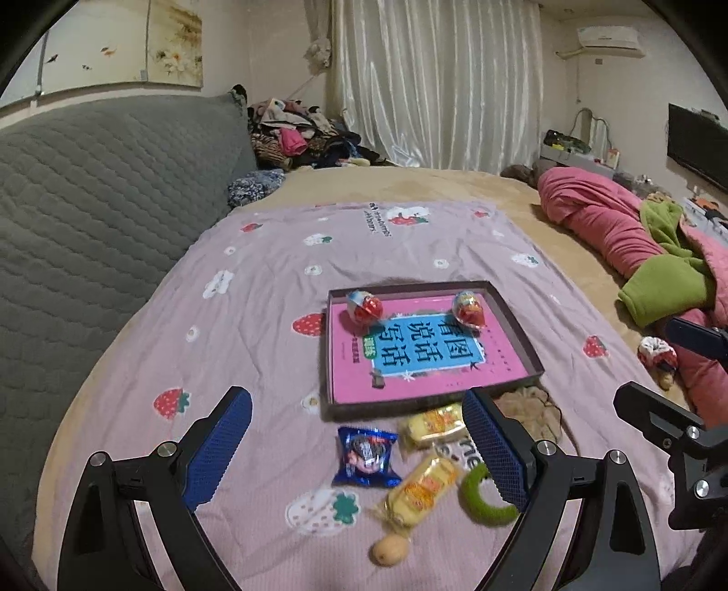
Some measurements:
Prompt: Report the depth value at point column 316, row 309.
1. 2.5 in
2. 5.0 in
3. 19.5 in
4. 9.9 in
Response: 3

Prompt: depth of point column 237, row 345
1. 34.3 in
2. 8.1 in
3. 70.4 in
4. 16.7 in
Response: 4

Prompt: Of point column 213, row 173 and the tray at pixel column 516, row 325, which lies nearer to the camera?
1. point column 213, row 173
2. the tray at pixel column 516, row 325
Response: 2

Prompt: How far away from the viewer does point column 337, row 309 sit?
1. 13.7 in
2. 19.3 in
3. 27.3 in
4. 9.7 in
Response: 2

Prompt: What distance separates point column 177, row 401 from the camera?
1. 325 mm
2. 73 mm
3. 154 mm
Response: 1

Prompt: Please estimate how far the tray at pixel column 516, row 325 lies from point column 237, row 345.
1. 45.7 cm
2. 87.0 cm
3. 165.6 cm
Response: 1

